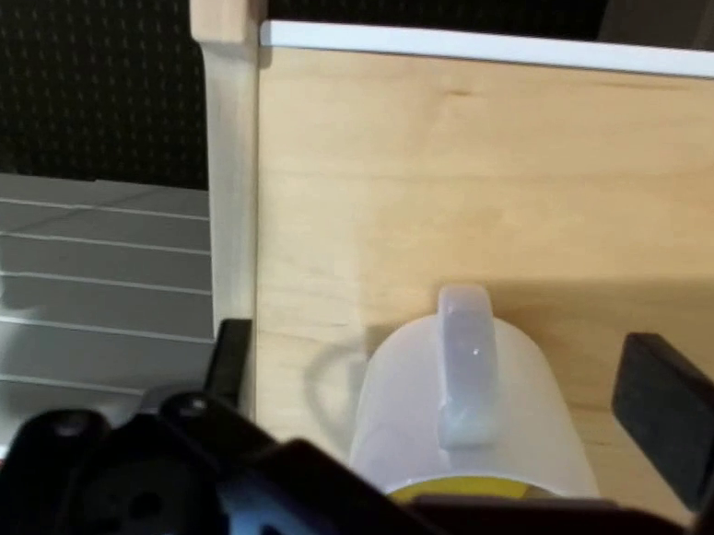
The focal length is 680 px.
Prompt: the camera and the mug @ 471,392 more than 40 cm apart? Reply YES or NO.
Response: NO

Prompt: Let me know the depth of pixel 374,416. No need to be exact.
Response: around 27 cm

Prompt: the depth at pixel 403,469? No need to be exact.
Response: around 23 cm

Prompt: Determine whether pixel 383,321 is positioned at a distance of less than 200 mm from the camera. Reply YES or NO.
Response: NO

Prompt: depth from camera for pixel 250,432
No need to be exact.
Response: around 11 cm

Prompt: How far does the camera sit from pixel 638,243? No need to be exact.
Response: around 28 cm

